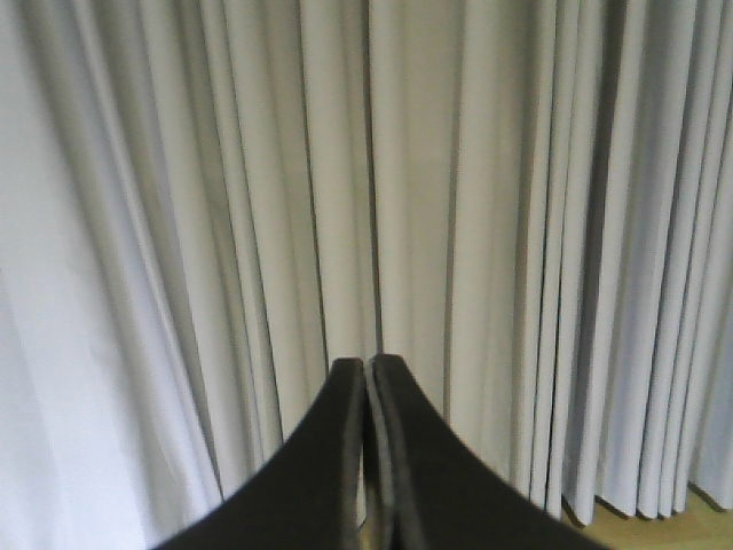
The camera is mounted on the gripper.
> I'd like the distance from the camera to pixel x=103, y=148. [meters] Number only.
0.91
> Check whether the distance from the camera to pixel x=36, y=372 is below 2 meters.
yes
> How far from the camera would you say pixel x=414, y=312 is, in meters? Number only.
1.09
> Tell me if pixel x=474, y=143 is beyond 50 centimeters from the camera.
yes
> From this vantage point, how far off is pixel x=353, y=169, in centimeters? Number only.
99
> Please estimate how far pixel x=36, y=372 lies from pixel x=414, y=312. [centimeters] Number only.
66
